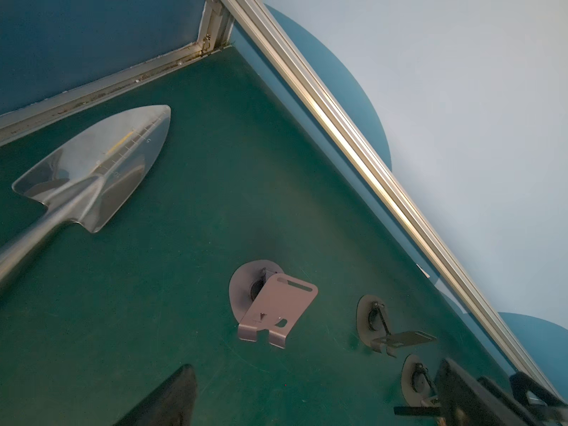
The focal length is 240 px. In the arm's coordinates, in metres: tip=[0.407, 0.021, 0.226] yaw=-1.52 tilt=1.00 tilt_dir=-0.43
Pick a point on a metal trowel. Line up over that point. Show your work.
Metal trowel: at (89, 175)
Spot straight below the gripper: (194, 353)
Error right in the image ~ -0.120 m
Error up in the image ~ 0.147 m
Image right, in the arm's axes = (cos(yaw), sin(yaw)) = (cos(-1.52), sin(-1.52)) = (0.051, -0.999)
Image up, in the arm's axes = (-sin(yaw), cos(yaw)) = (0.999, 0.051)
Move = error right * image right + error up * image up = -0.120 * (0.051, -0.999) + 0.147 * (0.999, 0.051) = (0.141, 0.127) m
New position = tip + move = (0.407, 0.021) + (0.141, 0.127) = (0.548, 0.148) m
Length of the move = sqrt(0.141**2 + 0.127**2) = 0.190 m
Lined up to begin with (within 0.02 m)? 0.190 >= 0.02, so no
